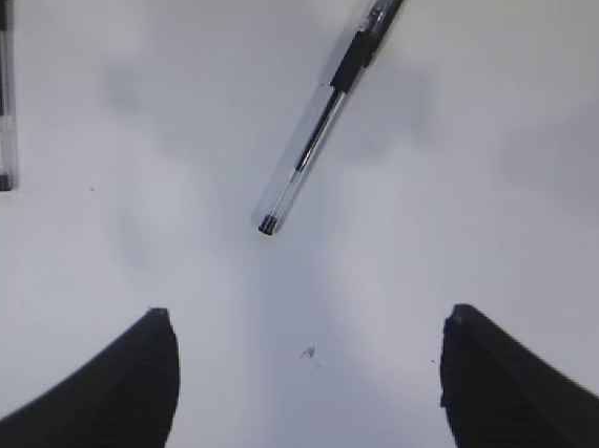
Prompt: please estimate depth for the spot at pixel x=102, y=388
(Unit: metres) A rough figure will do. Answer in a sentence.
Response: The spot at pixel x=102, y=388 sits 0.08 m from the camera.

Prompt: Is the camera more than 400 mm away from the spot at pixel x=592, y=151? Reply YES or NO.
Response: NO

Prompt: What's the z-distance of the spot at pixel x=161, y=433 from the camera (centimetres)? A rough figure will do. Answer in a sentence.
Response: The distance between the lens and the spot at pixel x=161, y=433 is 11 cm.

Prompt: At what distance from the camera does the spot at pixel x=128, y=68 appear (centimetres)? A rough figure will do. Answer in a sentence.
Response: The z-distance from the camera to the spot at pixel x=128, y=68 is 27 cm.

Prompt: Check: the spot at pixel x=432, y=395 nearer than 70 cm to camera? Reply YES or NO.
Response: YES

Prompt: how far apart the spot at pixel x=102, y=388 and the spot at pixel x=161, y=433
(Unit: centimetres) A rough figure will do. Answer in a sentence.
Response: Between the spot at pixel x=102, y=388 and the spot at pixel x=161, y=433, the distance is 3 cm.

